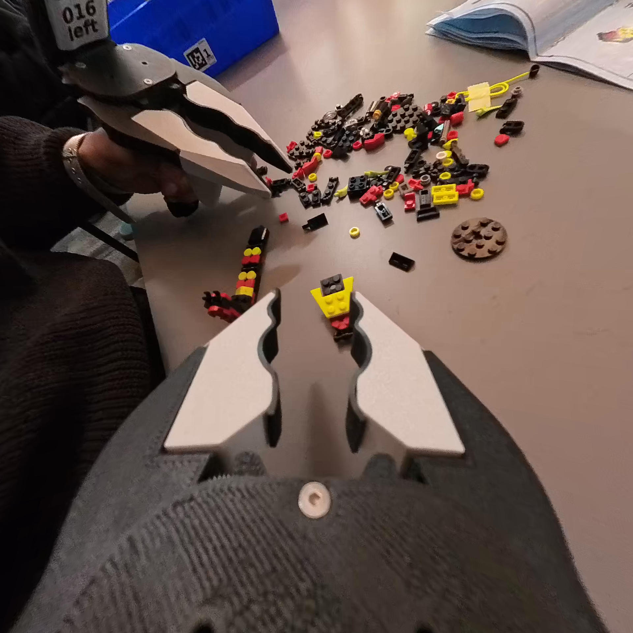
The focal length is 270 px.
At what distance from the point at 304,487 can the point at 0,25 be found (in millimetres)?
1252

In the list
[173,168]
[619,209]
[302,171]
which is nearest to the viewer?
[619,209]

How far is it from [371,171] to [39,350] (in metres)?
0.28

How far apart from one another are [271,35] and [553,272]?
0.55 m

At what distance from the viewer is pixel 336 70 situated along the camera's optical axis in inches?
12.79

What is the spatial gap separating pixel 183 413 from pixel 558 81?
336 mm

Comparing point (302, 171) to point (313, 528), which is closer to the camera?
point (313, 528)

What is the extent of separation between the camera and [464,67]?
0.25 meters

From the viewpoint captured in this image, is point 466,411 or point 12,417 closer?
point 466,411

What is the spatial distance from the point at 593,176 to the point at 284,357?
23.4cm

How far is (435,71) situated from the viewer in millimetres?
263

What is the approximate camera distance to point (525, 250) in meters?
0.17

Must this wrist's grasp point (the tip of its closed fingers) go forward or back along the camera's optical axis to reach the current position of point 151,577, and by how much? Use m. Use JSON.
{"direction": "back", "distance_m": 0.112}

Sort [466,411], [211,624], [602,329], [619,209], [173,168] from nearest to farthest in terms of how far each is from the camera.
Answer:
[211,624] < [466,411] < [602,329] < [619,209] < [173,168]

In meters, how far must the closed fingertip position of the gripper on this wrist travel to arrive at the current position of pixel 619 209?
0.18

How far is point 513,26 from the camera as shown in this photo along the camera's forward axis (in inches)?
8.89

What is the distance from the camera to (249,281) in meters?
0.22

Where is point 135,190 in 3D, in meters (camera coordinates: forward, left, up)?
(0.275, 0.187, 0.130)

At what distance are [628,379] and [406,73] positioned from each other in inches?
12.77

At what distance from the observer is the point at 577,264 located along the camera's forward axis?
152mm

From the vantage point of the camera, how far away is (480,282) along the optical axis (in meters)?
0.17

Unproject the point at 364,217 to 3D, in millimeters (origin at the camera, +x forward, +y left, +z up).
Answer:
(219, -40, 81)

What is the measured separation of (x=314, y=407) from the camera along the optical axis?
0.17 metres

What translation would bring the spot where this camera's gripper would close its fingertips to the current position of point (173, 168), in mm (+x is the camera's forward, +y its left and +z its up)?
(75, 122, 112)

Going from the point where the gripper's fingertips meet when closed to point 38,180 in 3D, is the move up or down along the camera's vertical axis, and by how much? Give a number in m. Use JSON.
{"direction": "up", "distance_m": 0.125}

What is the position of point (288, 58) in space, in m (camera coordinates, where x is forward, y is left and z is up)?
(0.380, 0.040, 0.368)

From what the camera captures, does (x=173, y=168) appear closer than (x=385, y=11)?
Yes
